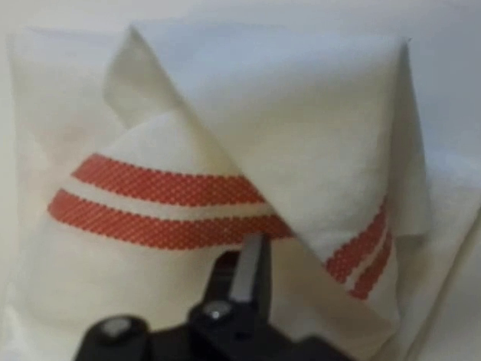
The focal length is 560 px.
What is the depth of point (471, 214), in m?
0.214
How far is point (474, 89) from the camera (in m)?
0.206
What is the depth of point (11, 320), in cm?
18.1
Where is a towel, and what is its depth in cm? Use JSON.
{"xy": [211, 133], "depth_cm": 14.0}
